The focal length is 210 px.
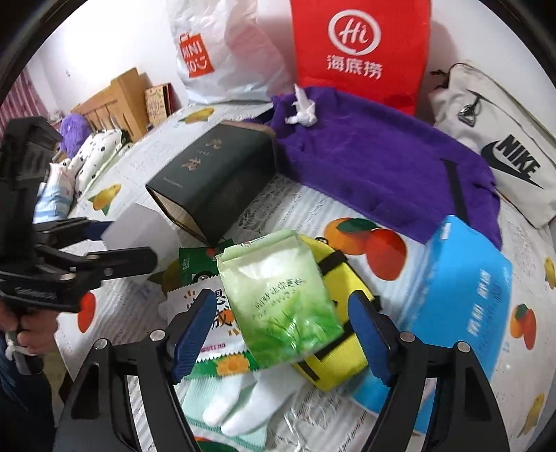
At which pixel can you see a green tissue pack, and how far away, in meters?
[285, 296], 0.118 meters

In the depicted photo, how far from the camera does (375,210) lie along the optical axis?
19.3 cm

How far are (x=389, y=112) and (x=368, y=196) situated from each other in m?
0.208

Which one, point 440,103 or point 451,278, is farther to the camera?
point 440,103

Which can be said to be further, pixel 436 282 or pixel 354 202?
pixel 354 202

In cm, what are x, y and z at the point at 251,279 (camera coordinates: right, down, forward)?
(-1.8, 2.5, 12.0)

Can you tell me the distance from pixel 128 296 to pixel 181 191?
5.05 inches

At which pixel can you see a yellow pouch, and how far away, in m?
(341, 348), 0.124 m

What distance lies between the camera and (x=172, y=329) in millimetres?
75

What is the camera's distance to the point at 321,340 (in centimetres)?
11.4

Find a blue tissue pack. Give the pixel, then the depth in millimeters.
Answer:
[459, 296], 98 millimeters

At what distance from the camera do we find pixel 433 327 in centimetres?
9.3

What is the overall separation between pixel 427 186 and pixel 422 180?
0.033 ft

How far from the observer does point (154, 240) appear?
13.1 cm

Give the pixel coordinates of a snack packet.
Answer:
[215, 323]

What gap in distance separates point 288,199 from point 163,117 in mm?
761

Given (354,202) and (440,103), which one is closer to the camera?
(354,202)

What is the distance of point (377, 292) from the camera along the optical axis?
16.5 centimetres

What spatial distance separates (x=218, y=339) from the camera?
0.126 meters

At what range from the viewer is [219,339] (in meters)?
0.126

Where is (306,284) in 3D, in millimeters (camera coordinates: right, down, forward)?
(14, 27, 121)
